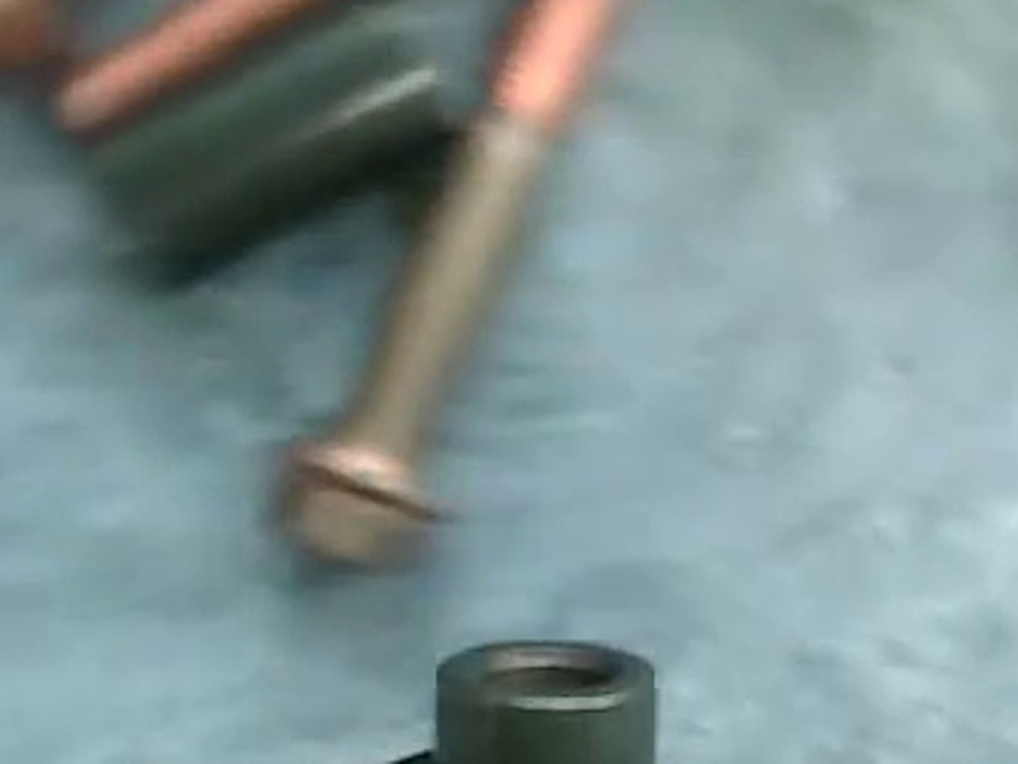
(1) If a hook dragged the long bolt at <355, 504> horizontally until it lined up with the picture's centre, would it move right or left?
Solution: Right.
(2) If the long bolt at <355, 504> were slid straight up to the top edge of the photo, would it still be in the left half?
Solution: Yes.
